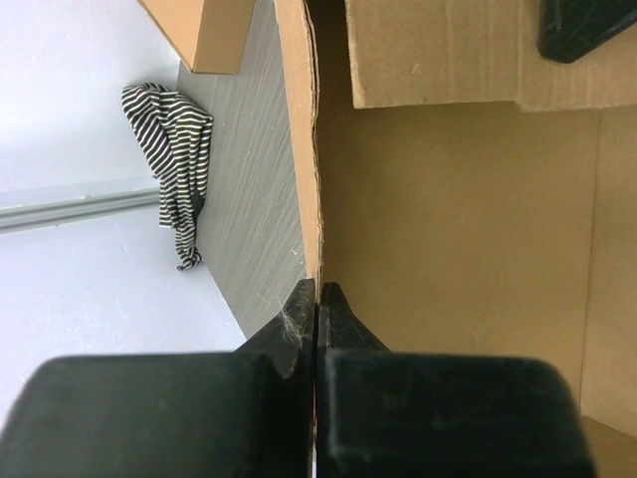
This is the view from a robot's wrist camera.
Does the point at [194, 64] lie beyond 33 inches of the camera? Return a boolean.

false

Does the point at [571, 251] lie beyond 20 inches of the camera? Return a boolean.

false

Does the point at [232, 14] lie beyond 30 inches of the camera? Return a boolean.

false

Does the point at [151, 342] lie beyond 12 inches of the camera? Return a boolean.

true

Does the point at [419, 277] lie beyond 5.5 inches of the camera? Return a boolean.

true

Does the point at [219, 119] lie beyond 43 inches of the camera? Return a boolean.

false

